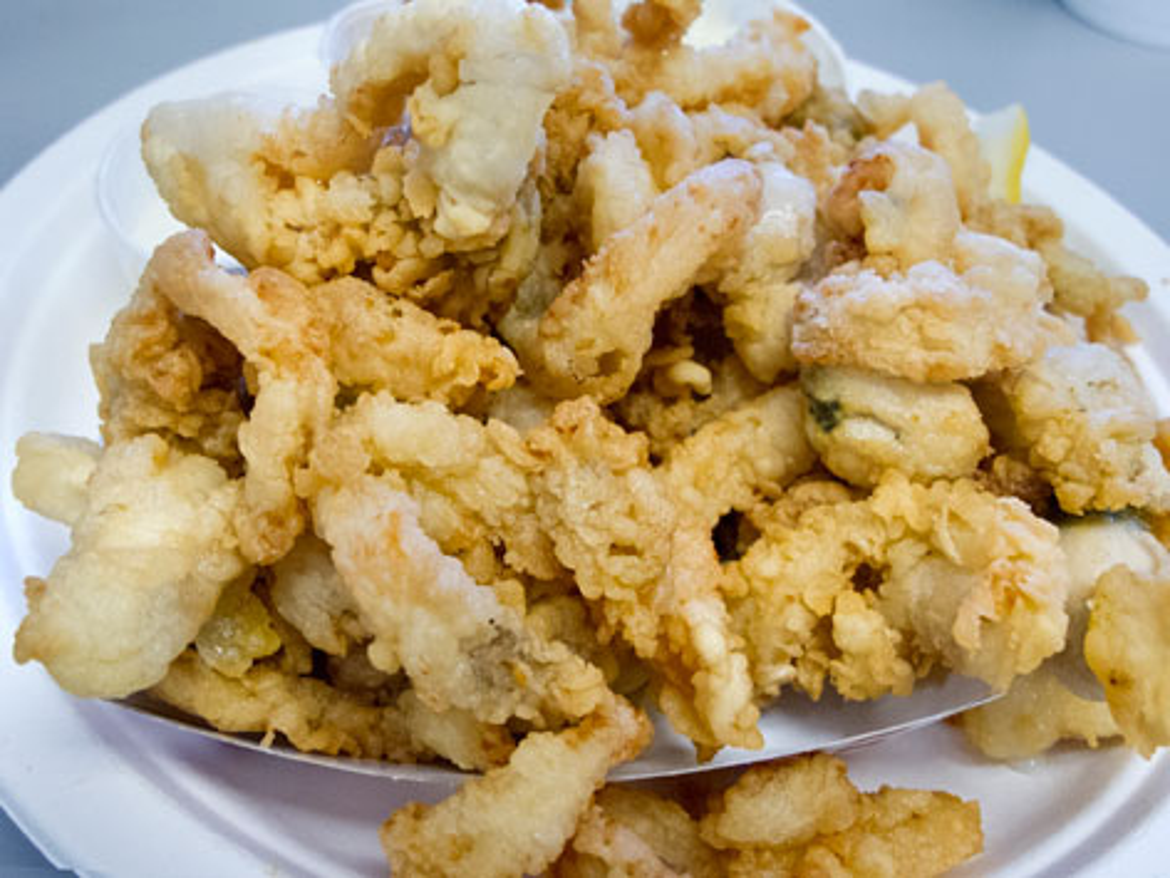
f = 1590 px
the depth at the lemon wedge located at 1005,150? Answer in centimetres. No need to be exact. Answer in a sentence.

It's about 39 cm away.

